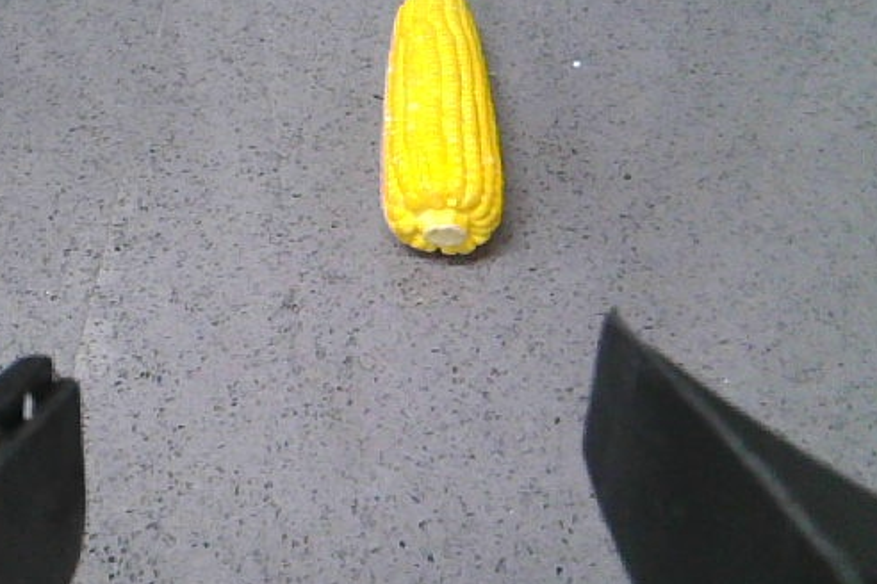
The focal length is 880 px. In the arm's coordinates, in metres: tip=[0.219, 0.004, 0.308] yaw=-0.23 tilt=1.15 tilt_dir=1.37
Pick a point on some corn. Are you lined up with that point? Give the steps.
Corn: pixel (442, 170)
Going straight down, the gripper lands: below the image
Error right in the image ≈ 0.039 m
Error up in the image ≈ 0.194 m
Image right, in the arm's axes = (cos(yaw), sin(yaw)) = (cos(-0.23), sin(-0.23)) = (0.974, -0.228)
Image up, in the arm's axes = (-sin(yaw), cos(yaw)) = (0.228, 0.974)
Move = error right × image right + error up × image up = 0.039 × (0.974, -0.228) + 0.194 × (0.228, 0.974) = (0.082, 0.180) m
Goal = tip + move = (0.219, 0.004) + (0.082, 0.180) = (0.301, 0.184) m
Length of the move = √(0.082² + 0.180²) = 0.198 m
Lined up (within 0.02 m)? 0.198 ≥ 0.02, so no
